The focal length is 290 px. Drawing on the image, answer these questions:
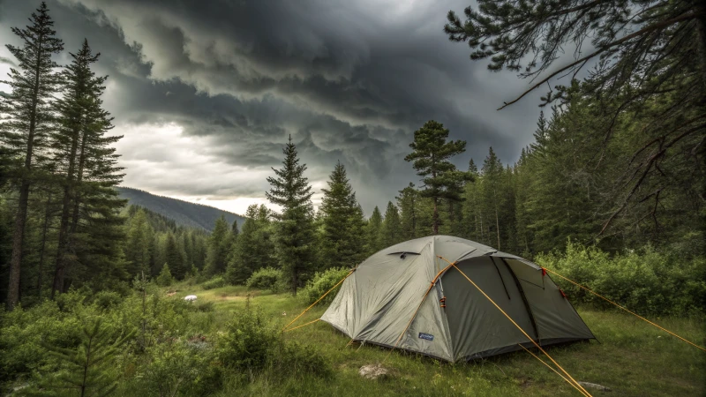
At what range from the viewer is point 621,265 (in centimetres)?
921

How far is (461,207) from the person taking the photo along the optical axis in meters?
40.8

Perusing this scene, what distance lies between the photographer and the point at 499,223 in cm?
3869

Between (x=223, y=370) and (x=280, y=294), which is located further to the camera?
(x=280, y=294)

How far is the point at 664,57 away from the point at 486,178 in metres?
37.0

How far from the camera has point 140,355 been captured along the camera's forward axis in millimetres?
5152

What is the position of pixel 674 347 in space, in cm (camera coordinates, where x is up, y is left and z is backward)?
(-312, -675, -600)

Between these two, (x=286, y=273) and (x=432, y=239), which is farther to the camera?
(x=286, y=273)

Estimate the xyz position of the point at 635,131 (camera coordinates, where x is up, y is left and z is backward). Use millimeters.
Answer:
(1716, -7188, -7266)

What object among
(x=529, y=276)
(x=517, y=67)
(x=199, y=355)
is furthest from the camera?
(x=529, y=276)

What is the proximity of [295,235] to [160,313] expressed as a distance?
10660 mm

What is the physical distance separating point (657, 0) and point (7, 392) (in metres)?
10.7

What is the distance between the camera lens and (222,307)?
14734 mm

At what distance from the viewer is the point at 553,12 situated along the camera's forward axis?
431cm

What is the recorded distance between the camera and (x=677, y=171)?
506 cm

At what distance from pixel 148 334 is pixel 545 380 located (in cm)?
745

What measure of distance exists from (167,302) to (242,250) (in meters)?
26.0

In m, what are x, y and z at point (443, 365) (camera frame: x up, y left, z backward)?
(-3.17, -1.71, -5.41)

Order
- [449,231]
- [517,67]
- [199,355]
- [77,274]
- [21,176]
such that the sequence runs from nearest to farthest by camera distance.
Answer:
[199,355]
[517,67]
[21,176]
[77,274]
[449,231]

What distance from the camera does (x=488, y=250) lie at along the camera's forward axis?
22.5ft

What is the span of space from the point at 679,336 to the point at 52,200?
2708 cm

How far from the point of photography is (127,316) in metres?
6.64

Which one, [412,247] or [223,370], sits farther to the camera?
[412,247]
